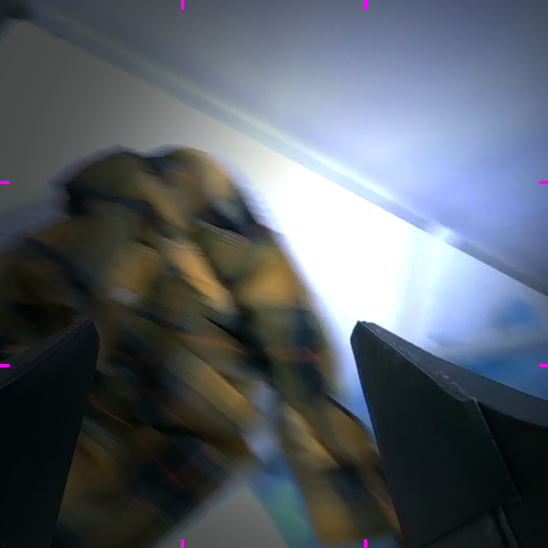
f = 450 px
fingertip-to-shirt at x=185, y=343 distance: 20.0 centimeters
